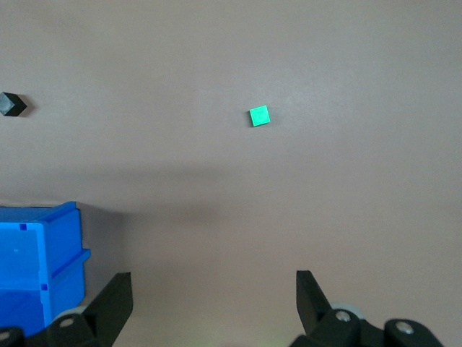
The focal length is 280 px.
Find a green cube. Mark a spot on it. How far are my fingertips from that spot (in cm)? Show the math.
Where the fingertips would meet: at (214, 276), depth ~ 16.4 cm
Green cube: at (259, 116), depth ~ 57.3 cm
Ahead = object depth - fingertip depth = 57.3 - 16.4 = 40.9 cm
Right of the fingertips ~ 6.5 cm
Down from the fingertips ~ -18.0 cm
Distance = sqrt(ahead**2 + right**2 + down**2) = sqrt(40.9**2 + 6.5**2 + (-18.0)**2) = 45.2 cm
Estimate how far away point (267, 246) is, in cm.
64.3
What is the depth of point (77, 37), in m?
0.583
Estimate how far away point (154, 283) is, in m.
0.671
